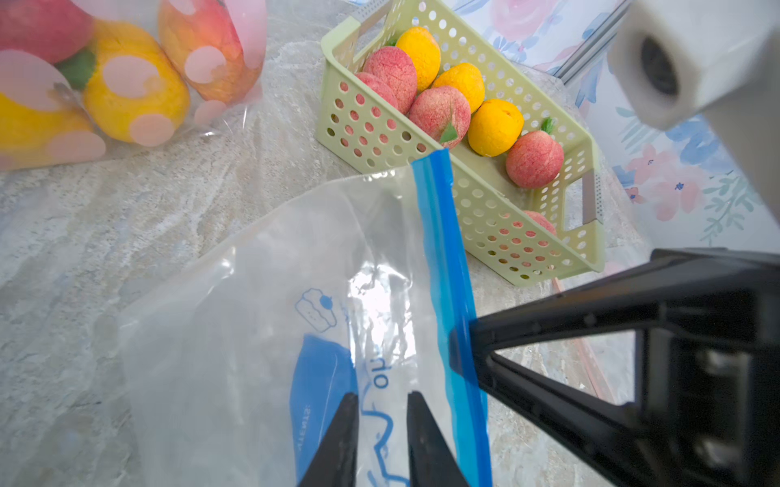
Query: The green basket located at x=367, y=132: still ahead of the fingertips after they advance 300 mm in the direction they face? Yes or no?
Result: no
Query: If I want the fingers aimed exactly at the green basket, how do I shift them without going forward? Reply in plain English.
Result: Correction is 15 mm left and 65 mm up.
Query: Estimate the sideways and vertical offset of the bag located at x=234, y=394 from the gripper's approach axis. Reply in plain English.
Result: It's 92 mm left and 62 mm down in the gripper's frame.
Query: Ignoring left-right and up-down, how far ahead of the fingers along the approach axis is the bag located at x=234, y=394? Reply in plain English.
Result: 48 mm or so.
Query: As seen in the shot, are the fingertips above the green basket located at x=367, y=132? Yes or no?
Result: No.
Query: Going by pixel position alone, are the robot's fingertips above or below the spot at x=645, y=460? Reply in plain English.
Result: In the shot, the robot's fingertips are above the spot at x=645, y=460.
